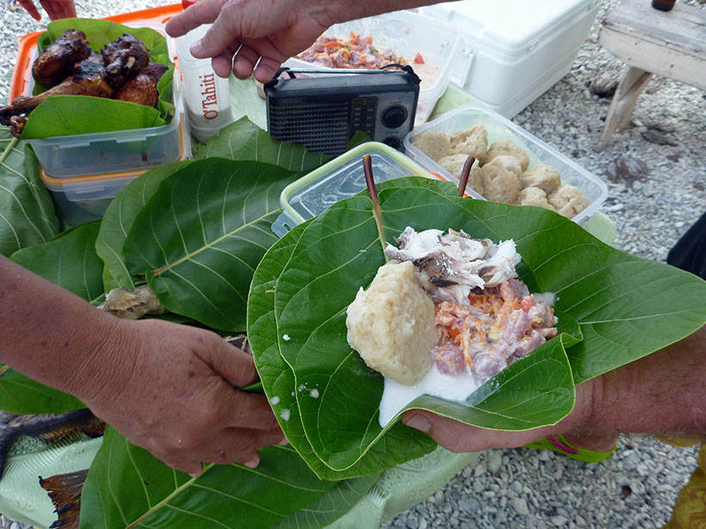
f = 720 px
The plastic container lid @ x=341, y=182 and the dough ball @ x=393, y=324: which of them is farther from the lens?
the plastic container lid
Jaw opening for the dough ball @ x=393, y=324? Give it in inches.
2.5 inches
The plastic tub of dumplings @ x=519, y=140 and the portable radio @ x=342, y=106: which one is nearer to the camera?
the portable radio
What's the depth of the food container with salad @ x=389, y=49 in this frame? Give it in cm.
114.6 centimeters
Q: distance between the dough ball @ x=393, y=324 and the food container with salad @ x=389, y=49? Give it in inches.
28.8 inches
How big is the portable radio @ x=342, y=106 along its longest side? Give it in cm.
16.5 centimeters
